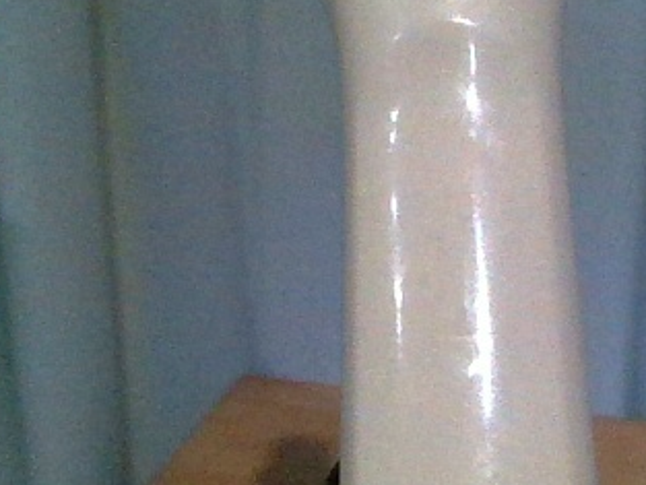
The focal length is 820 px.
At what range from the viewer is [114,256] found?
706 mm

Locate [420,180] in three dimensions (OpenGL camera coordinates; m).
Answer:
(0.009, 0.006, -0.080)

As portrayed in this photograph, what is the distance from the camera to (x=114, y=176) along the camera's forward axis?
2.263ft

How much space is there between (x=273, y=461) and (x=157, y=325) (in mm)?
194

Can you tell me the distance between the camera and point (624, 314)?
61.1 centimetres

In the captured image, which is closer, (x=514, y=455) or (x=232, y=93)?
(x=514, y=455)

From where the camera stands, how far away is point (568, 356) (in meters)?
0.07

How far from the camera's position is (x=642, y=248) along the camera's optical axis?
591 millimetres

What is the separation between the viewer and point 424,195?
79 millimetres

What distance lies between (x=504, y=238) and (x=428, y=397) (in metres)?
0.02

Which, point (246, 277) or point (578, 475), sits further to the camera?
point (246, 277)

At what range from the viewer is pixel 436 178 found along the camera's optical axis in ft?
0.26

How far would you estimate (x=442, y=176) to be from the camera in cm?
8.0

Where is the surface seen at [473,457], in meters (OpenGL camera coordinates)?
(0.013, -0.018, -0.069)

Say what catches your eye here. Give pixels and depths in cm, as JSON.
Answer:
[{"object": "pale pink brush handle", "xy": [465, 267], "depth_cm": 7.6}]

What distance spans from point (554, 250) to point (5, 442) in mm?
693

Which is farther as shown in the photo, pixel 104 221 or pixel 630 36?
pixel 104 221

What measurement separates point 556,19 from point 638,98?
1.665ft
